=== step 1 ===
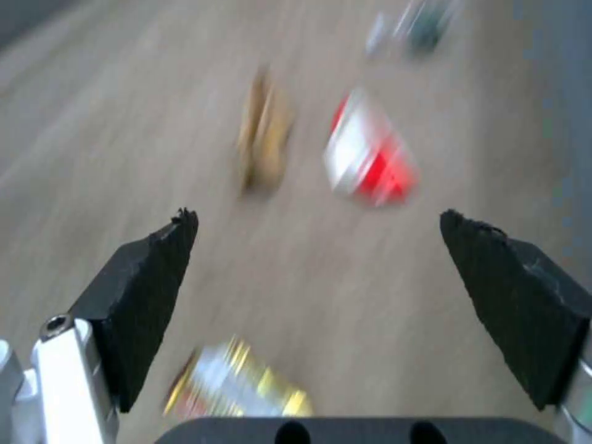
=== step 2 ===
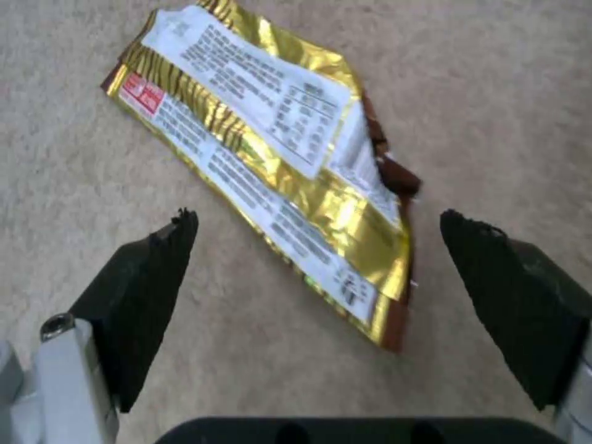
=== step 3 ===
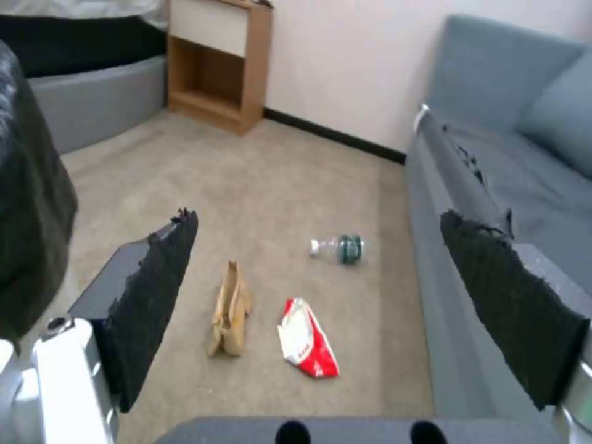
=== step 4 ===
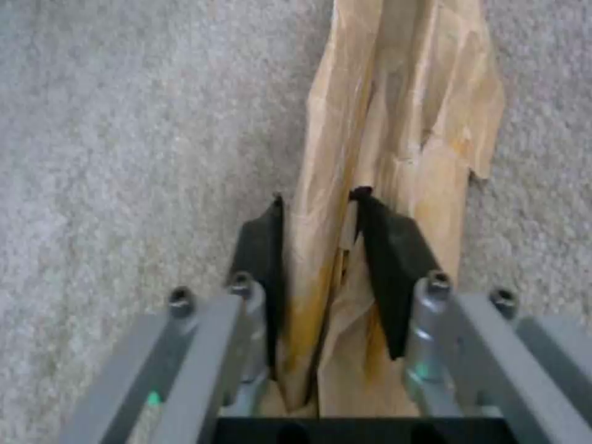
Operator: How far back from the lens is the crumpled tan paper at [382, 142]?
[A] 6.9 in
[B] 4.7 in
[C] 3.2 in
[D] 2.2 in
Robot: B
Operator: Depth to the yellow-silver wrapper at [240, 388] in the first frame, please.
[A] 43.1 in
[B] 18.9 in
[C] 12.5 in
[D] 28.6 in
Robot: C
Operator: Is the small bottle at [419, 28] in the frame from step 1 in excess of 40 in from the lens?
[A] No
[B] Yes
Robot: A
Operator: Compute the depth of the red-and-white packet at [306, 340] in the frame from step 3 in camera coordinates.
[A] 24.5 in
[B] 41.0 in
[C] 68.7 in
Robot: A
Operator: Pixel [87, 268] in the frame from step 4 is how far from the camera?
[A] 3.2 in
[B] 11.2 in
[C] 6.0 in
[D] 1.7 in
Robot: C
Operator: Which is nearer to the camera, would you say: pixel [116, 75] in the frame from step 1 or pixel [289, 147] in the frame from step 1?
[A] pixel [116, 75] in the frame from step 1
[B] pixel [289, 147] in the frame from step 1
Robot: B
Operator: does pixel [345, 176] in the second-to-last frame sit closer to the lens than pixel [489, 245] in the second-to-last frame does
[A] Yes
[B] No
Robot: B
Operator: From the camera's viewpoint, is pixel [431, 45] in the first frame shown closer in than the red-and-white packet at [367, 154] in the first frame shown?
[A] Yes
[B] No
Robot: B
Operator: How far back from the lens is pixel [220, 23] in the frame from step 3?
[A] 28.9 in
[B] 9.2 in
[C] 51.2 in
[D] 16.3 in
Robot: C
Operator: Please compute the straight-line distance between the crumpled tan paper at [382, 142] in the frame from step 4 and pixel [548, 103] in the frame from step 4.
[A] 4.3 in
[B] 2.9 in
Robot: B
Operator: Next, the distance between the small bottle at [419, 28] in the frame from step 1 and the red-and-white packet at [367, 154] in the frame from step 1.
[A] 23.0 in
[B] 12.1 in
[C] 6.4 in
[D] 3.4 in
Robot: B
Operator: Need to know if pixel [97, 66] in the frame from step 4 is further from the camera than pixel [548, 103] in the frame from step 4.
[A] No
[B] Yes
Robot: B
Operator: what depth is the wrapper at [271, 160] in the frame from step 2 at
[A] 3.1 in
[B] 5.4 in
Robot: B
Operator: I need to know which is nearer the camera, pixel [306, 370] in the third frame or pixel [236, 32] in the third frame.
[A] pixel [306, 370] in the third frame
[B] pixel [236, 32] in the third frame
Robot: A
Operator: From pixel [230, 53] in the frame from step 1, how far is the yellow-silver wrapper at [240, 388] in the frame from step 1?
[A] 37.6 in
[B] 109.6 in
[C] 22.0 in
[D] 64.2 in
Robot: C
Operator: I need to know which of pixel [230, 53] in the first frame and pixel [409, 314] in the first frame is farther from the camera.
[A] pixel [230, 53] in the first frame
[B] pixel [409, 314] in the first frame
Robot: A
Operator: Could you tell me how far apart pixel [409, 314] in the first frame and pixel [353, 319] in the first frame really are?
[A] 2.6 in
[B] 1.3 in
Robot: A
